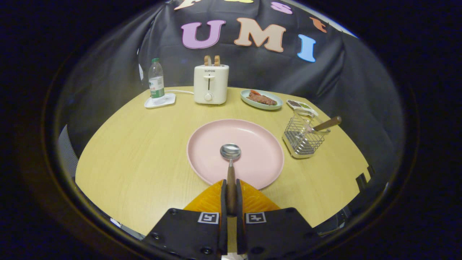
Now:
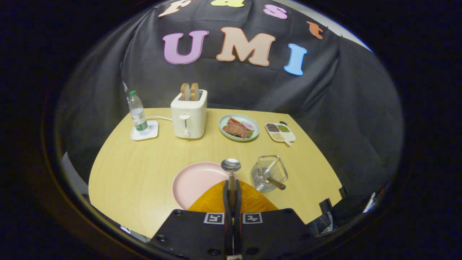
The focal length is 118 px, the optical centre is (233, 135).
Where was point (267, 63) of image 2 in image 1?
[281, 50]
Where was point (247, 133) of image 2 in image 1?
[272, 101]
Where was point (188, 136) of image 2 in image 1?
[209, 100]
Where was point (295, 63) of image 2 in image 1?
[306, 51]
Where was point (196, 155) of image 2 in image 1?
[218, 118]
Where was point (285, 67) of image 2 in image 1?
[298, 54]
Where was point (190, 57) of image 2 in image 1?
[208, 42]
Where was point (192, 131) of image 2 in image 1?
[214, 94]
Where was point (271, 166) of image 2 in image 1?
[305, 127]
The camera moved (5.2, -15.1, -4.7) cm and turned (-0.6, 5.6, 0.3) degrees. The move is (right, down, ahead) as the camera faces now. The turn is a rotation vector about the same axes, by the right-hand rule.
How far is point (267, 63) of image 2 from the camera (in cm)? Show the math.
Match in image 1: (281, 50)
Lens distortion: too large to triangulate
Estimated depth ≈ 62.5 cm
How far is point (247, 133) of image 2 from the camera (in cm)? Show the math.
Match in image 1: (272, 101)
Lens distortion: too large to triangulate
Estimated depth ≈ 50.6 cm
